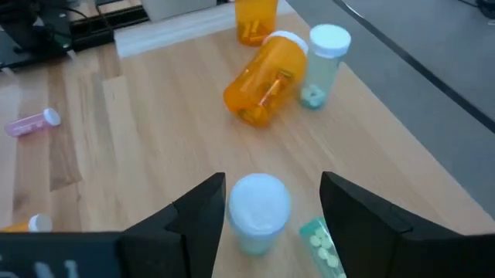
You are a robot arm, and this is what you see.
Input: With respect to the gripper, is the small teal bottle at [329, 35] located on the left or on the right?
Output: right
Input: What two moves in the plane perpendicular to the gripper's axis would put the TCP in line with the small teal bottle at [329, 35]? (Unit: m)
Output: right by 0.040 m and up by 0.062 m
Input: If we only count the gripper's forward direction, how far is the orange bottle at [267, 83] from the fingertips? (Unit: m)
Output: 0.092 m
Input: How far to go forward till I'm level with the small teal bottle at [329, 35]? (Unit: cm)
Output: 7.9 cm
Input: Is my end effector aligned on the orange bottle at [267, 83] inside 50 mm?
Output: yes
